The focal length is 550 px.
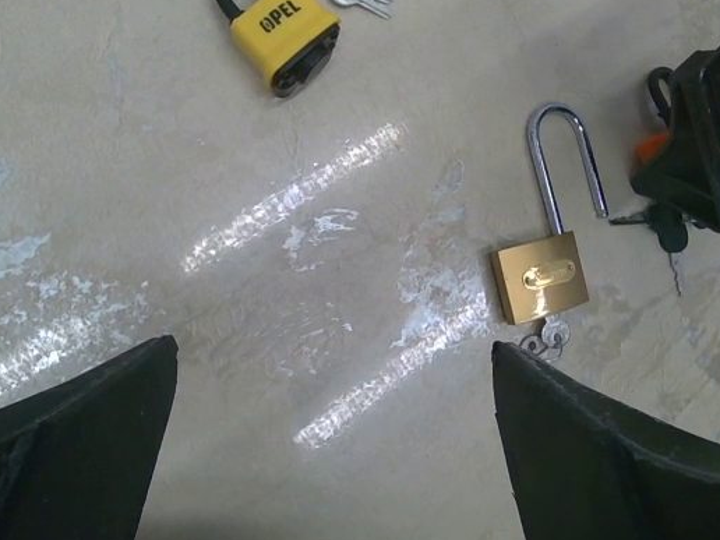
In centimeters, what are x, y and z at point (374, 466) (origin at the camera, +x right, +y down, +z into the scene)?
(0.8, 10.8, 30.0)

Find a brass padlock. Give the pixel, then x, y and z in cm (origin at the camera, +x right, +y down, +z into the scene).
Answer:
(542, 279), at (10.7, 0.6, 32.0)

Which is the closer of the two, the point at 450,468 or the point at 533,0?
the point at 450,468

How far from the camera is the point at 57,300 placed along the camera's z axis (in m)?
0.26

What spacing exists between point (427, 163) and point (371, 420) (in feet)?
0.49

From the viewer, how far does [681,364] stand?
1.214 feet

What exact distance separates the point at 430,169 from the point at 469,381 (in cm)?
12.7

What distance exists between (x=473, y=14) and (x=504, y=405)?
0.28 m

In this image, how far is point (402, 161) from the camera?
1.030 ft

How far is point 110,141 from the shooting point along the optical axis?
10.52 inches

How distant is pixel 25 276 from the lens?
253 mm

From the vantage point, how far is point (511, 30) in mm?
342

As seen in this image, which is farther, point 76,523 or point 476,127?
point 476,127

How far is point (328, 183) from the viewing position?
0.30 meters

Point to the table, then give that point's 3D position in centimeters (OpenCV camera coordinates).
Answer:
(74,133), at (-13.9, -6.7, 26.2)

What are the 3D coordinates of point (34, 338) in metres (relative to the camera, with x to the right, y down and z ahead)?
(-0.152, 0.032, 0.253)

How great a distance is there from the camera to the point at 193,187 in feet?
0.91

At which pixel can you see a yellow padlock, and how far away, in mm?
(281, 24), 268 mm

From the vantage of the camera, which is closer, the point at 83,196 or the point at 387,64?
the point at 83,196

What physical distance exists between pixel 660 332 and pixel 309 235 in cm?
25.0
